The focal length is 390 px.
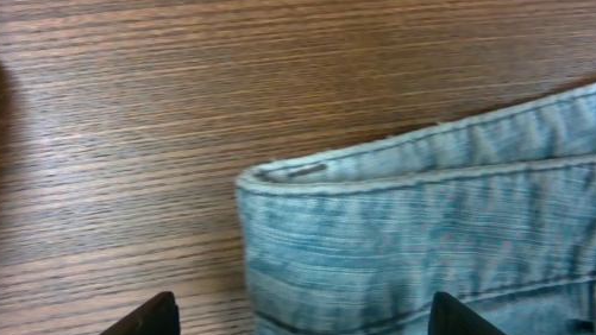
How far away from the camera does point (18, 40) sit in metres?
0.111

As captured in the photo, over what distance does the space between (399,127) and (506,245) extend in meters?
0.050

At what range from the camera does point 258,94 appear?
0.117 m

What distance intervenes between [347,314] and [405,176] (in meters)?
0.045

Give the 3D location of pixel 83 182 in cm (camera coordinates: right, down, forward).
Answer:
(-6.3, 0.4, 11.4)

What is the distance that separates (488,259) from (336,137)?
61mm

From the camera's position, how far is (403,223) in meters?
0.114

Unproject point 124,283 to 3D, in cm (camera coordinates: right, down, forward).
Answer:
(-5.2, 3.5, 11.6)

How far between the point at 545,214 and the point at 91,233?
0.456ft

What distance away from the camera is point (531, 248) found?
118 mm

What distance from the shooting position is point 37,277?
114 mm

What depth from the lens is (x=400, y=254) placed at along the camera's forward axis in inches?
4.52

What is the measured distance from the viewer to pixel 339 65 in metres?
0.119

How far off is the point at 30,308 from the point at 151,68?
0.260 feet

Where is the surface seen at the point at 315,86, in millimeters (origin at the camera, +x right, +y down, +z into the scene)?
(6, -25, 118)

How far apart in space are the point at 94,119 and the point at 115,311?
58 mm

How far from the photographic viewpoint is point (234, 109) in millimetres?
117

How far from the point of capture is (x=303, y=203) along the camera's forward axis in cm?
11.1
